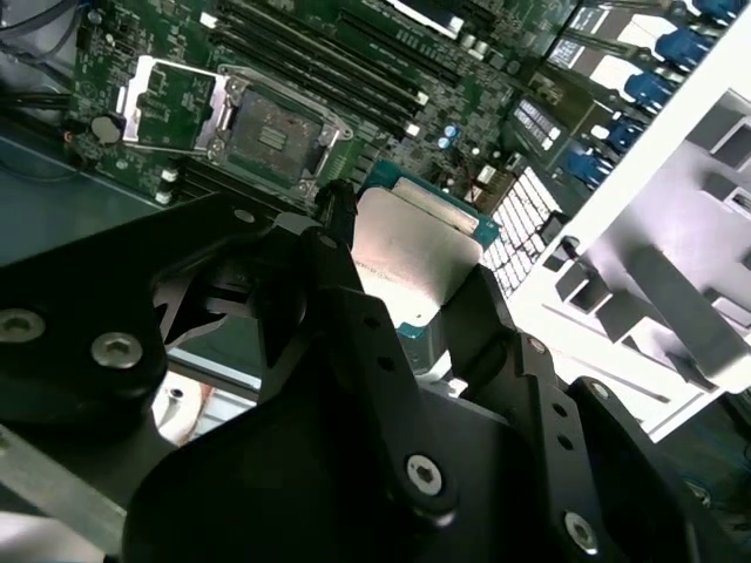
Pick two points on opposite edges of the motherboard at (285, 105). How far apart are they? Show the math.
True size ≈ 31.8 cm
Endpoints: (72, 105), (508, 105)
Apparent size = 508 - 72 = 436 px
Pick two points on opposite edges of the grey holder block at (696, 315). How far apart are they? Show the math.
True size ≈ 3.1 cm
Endpoints: (675, 333), (710, 304)
Apparent size = sqrt((710 - 675)^2 + (333 - 304)^2) = 45 px
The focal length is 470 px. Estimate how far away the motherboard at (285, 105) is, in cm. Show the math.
Distance = focal length * true size / apparent size = 470 * 31.8 / 436 = 34.3 cm
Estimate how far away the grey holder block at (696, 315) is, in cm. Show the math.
Distance = focal length * true size / apparent size = 470 * 3.1 / 45 = 32.4 cm
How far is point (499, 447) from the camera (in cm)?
8.5
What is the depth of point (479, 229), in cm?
14.7
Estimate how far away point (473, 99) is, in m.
0.326
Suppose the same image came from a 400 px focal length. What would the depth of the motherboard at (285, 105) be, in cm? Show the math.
Distance = focal length * true size / apparent size = 400 * 31.8 / 436 = 29.2 cm
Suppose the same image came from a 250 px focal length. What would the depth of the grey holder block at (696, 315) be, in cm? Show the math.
Distance = focal length * true size / apparent size = 250 * 3.1 / 45 = 17.2 cm
